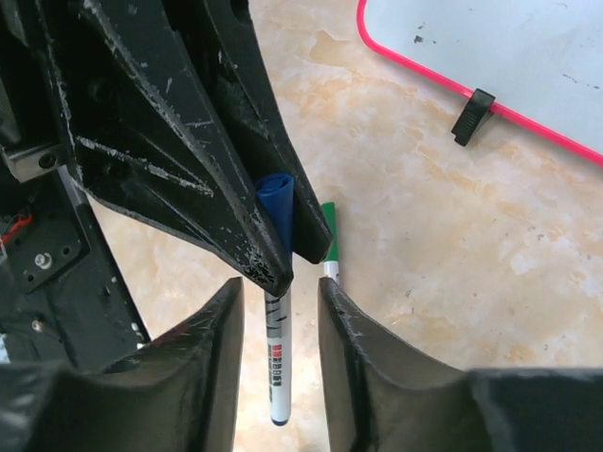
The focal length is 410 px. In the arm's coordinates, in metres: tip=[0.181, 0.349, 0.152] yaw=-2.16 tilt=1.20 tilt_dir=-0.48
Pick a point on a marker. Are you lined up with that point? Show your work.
Marker: pixel (274, 187)
Going straight down, the gripper lands at: (282, 286)
Gap right in the picture ≈ 0.008 m
Gap up in the picture ≈ 0.022 m
Picture right, in the arm's axes = (cos(yaw), sin(yaw)) = (cos(-2.16), sin(-2.16)) = (-0.556, -0.831)
Picture up, in the arm's axes = (-sin(yaw), cos(yaw)) = (0.831, -0.556)
Move = gap right * picture right + gap up * picture up = 0.008 * (-0.556, -0.831) + 0.022 * (0.831, -0.556) = (0.014, -0.019) m
Goal = tip + move = (0.181, 0.349) + (0.014, -0.019) = (0.195, 0.330) m
Distance to move = sqrt(0.014^2 + (-0.019)^2) = 0.024 m
Lined up (within 0.02 m)? 0.024 >= 0.02, so no
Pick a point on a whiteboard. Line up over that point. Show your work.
Whiteboard: pixel (581, 63)
Going straight down, the gripper lands at: (282, 286)
Gap right in the picture ≈ 0.146 m
Gap up in the picture ≈ 0.129 m
Picture right, in the arm's axes = (cos(yaw), sin(yaw)) = (cos(-2.16), sin(-2.16)) = (-0.556, -0.831)
Picture up, in the arm's axes = (-sin(yaw), cos(yaw)) = (0.831, -0.556)
Move = gap right * picture right + gap up * picture up = 0.146 * (-0.556, -0.831) + 0.129 * (0.831, -0.556) = (0.026, -0.193) m
Goal = tip + move = (0.181, 0.349) + (0.026, -0.193) = (0.207, 0.156) m
Distance to move = sqrt(0.026^2 + (-0.193)^2) = 0.195 m
Already lined up (within 0.02 m)? 0.195 >= 0.02, so no
